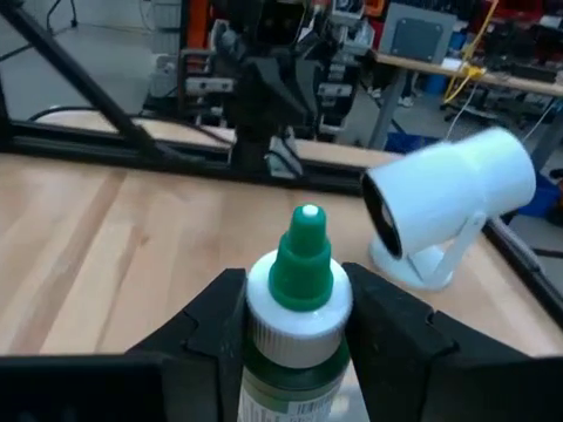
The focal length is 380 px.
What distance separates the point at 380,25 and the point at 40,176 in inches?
75.69

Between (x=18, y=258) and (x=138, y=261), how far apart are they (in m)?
0.12

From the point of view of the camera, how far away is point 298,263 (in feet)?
0.26

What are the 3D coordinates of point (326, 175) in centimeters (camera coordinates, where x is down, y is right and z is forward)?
(-5.6, 7.0, 60.8)

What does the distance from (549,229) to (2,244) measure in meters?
2.76

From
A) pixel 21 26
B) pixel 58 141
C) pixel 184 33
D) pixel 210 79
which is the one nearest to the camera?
pixel 210 79

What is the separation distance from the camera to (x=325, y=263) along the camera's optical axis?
82mm

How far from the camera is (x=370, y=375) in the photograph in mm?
86

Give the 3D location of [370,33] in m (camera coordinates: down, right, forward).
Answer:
(-0.895, 0.442, 1.942)

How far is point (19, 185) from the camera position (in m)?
0.46

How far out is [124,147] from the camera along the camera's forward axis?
0.55 metres

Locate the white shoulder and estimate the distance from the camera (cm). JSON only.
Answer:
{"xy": [299, 329], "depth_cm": 8.3}

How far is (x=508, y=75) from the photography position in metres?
2.20

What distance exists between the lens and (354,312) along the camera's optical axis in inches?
3.66

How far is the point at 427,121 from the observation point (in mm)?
3534

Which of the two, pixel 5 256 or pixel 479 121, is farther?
pixel 479 121

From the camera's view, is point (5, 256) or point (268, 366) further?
point (5, 256)

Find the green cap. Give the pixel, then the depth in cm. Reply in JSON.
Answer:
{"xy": [304, 253], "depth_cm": 7.9}

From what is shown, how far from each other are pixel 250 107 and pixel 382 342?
28.5cm
